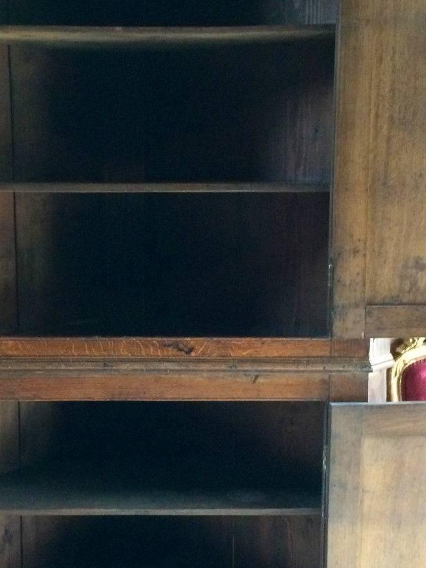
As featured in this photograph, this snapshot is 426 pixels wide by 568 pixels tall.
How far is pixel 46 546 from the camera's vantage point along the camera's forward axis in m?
2.13

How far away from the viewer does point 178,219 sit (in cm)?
218

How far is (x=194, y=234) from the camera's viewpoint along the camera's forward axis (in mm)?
2146

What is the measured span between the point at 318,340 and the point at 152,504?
456 mm

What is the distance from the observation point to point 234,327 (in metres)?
2.06

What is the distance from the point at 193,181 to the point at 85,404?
60cm

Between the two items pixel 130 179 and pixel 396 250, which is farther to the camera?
pixel 130 179

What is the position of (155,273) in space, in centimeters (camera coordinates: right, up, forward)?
(-14, 3, 221)

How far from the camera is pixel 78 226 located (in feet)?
7.00

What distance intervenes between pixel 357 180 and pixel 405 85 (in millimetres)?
179

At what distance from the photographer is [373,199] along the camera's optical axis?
165 cm

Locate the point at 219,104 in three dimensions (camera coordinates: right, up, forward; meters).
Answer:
(0.01, 0.40, 2.09)

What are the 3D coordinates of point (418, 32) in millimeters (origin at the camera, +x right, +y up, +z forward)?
(350, 429, 1629)

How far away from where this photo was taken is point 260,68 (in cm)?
200

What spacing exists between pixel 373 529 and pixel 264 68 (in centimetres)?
98

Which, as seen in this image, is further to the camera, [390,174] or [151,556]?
[151,556]

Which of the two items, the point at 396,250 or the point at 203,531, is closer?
the point at 396,250

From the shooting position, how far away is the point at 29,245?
202 cm

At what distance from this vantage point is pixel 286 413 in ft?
6.53

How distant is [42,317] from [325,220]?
0.67 meters

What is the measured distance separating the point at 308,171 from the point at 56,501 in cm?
84
